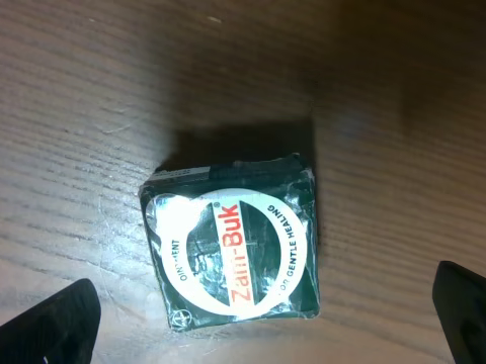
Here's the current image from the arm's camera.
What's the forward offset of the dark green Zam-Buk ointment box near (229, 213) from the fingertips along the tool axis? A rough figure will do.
3 centimeters
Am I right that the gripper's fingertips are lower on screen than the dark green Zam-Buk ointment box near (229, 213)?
yep
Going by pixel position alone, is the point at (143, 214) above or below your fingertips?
above
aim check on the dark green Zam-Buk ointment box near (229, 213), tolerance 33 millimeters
yep
